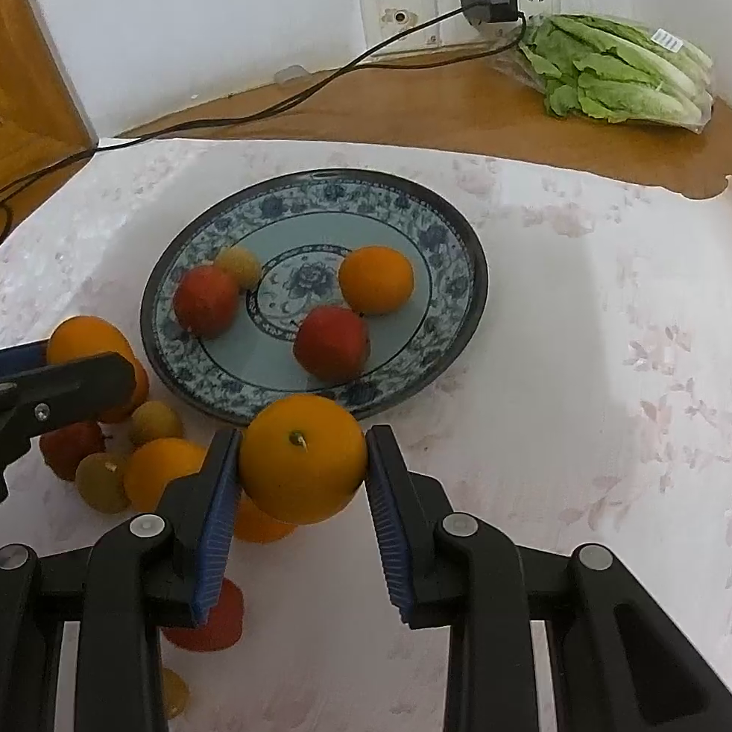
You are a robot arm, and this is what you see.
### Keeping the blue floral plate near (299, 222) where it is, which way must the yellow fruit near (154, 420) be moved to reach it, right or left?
right

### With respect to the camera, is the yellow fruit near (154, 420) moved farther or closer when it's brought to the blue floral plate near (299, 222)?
farther

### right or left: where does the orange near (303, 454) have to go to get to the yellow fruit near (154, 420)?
left

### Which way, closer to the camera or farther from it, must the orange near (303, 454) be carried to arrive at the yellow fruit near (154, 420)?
farther

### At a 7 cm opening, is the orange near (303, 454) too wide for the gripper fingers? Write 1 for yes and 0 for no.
0

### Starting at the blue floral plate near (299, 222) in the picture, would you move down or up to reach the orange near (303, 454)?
down

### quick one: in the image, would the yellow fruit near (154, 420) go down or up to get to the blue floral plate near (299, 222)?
up

